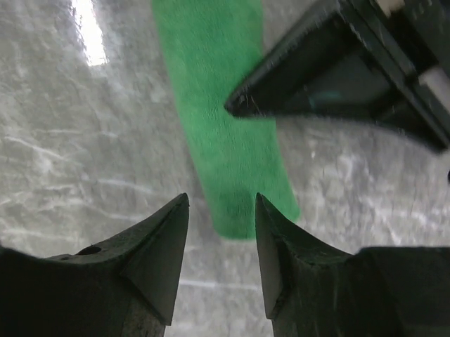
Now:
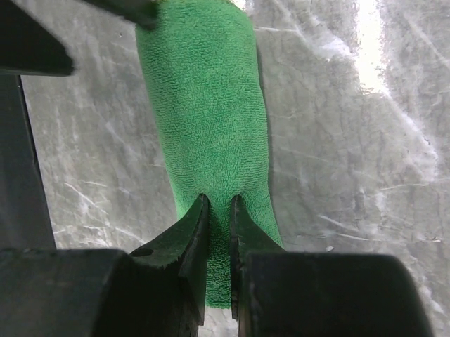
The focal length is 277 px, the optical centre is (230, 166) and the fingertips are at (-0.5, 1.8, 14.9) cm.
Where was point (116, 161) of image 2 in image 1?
[96, 100]
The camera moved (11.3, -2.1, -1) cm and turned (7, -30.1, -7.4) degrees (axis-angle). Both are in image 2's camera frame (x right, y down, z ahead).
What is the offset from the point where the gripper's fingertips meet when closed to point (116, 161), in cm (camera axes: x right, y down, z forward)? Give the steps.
In image 1: (96, 100)
Lens distortion: small
With the camera's turn undone = (96, 100) rotated by (-7, 30.1, 7.4) degrees = (258, 134)
Shift in x = 258 - 116 = 142 px
Pixels from centre = 258 - 230 = 28 px
Depth = (focal length · move right - pixels from centre · move ahead) / shift = (277 · 11.3 - 28 · (-1)) / 142 = (3130.1 - (-28)) / 142 = 3158.1 / 142 = 22.2 cm
Right of the camera ≈ -9.3 cm
Down from the camera ≈ -0.5 cm
From the fingertips = (right, down, depth) - fingertips = (-9.3, -0.5, 22.2) - (-0.5, 1.8, 14.9) = (-8.8, -2.3, 7.3) cm
Between the fingers? no
